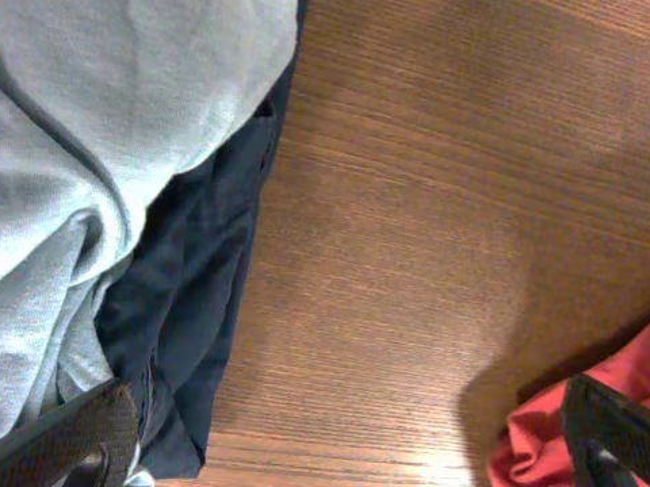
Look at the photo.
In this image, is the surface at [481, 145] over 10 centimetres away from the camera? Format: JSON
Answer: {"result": true}
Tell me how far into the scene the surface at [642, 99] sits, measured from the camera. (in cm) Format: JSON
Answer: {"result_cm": 22.4}
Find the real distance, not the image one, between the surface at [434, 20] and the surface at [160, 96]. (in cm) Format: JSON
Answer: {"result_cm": 14.7}
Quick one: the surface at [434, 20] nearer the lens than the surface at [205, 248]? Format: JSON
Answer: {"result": false}
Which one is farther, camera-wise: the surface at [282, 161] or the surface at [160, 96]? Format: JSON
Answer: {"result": "surface at [282, 161]"}
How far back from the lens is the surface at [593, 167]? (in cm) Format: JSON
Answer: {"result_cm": 22.7}
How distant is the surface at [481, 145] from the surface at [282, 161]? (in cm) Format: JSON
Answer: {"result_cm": 10.1}
